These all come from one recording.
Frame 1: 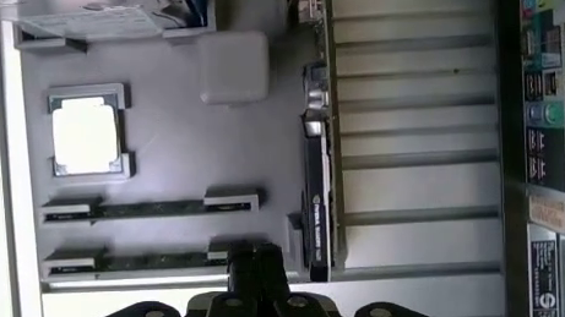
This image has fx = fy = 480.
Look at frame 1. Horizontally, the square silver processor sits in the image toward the left.
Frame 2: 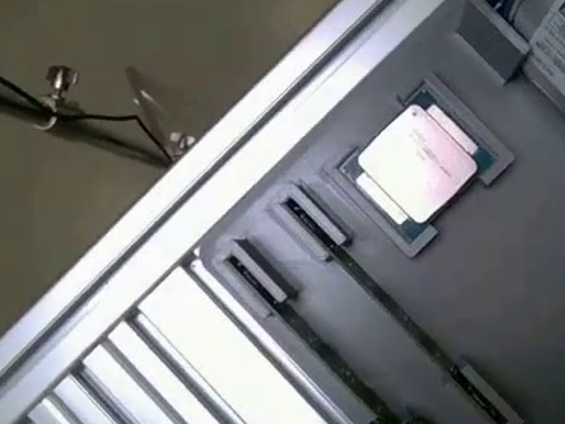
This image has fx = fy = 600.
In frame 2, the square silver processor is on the right.
